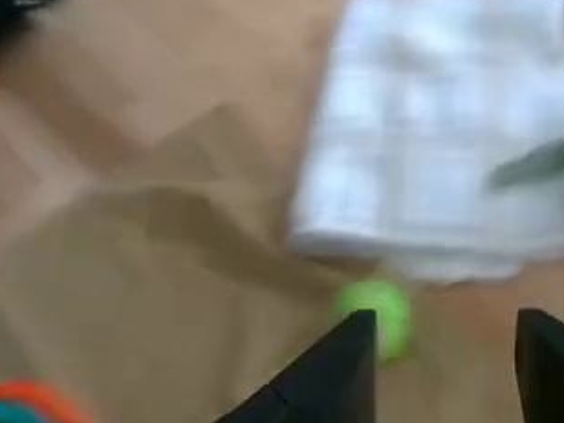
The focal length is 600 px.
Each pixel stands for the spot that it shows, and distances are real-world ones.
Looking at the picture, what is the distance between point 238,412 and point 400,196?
0.349 meters

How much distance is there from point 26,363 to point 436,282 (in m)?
0.290

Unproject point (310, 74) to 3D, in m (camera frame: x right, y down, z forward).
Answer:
(0.026, -0.116, 0.511)

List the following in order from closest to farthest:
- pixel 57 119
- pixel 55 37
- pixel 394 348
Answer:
pixel 394 348 → pixel 57 119 → pixel 55 37

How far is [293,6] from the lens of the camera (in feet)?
1.824

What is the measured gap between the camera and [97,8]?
0.619m

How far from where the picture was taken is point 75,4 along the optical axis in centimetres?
63.0

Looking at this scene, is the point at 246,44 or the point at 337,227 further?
the point at 246,44

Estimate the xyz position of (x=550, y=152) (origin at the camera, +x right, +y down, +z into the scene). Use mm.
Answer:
(188, -42, 393)

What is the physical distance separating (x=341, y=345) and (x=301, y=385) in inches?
0.58

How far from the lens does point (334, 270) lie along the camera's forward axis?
40.9 cm

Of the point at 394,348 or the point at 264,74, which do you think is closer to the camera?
the point at 394,348

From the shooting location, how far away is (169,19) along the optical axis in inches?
23.14

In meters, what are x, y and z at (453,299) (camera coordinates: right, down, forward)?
(0.115, 0.059, 0.384)

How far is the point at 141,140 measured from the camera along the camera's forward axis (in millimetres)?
523

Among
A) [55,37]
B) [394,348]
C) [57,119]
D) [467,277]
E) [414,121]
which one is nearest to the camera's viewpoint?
[394,348]

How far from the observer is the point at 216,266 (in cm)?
44.3

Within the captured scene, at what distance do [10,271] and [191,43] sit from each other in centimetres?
24.4

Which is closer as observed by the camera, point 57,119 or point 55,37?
point 57,119

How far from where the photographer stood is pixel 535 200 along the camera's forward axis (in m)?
0.380

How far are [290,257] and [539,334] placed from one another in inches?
13.15

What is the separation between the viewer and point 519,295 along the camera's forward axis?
0.372m

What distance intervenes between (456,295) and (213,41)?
0.324 metres
